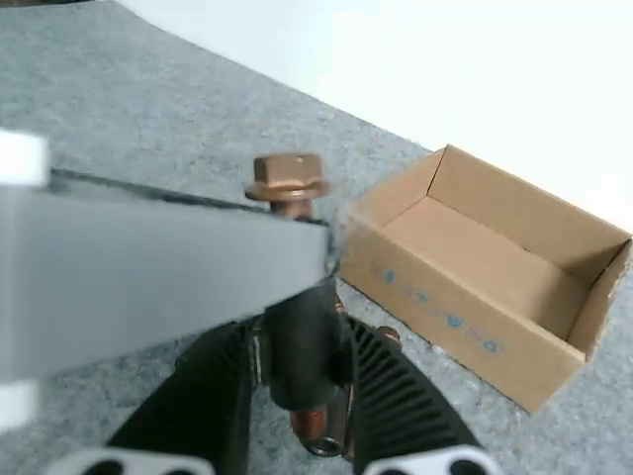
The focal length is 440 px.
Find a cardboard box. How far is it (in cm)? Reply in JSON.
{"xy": [501, 272], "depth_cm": 33.2}
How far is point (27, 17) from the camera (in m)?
0.542
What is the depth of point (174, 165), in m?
0.360
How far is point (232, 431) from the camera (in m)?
0.080
